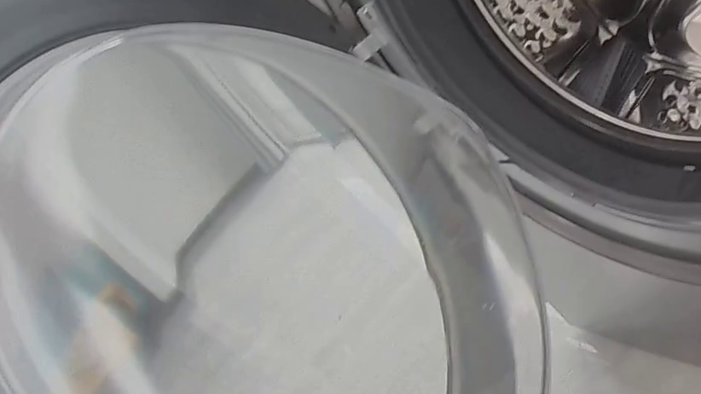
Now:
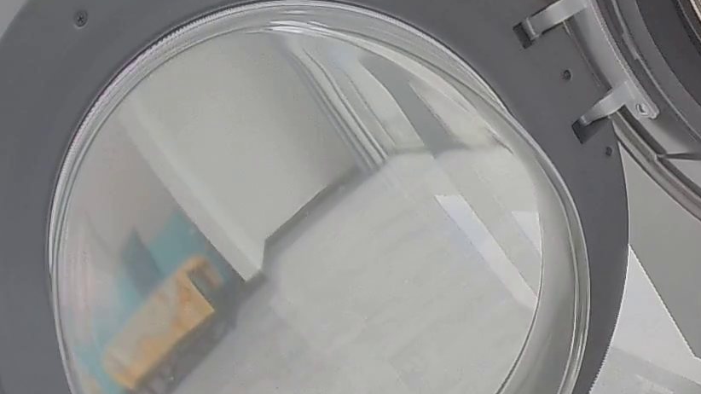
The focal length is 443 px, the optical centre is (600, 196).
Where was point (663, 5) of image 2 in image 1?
[455, 33]
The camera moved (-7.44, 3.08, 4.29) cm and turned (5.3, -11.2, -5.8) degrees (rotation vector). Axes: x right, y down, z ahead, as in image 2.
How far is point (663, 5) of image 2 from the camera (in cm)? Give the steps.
In image 1: (455, 33)
Lens distortion: too large to triangulate
Depth ≈ 28.2 cm
